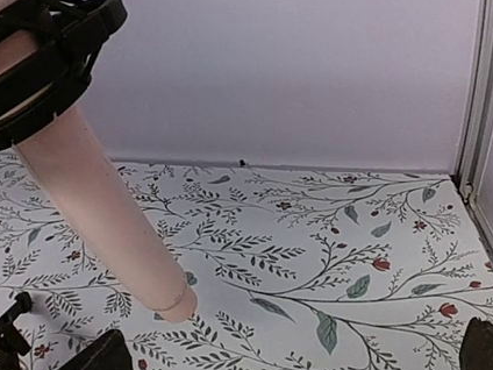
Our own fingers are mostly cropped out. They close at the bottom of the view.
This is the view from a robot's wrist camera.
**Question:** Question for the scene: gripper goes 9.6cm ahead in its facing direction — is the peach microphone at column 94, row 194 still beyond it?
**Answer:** No

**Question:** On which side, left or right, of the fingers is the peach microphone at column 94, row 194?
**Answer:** Left

